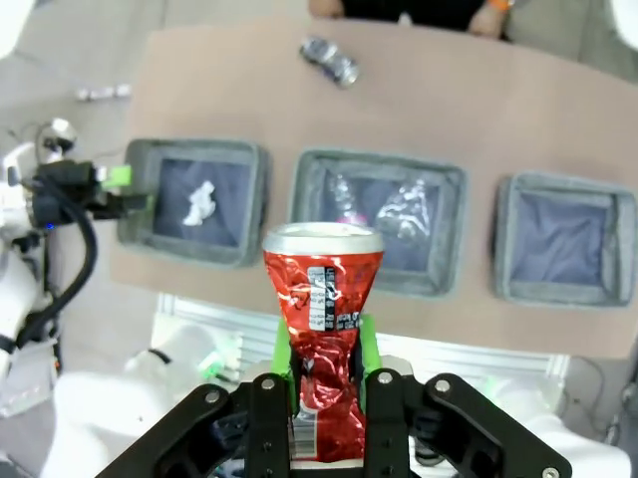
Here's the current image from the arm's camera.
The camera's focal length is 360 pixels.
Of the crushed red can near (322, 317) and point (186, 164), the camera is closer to the crushed red can near (322, 317).
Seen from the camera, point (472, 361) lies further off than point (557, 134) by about 186 mm.
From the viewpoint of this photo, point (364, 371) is 115 mm away.
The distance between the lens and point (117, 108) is 1693 mm.
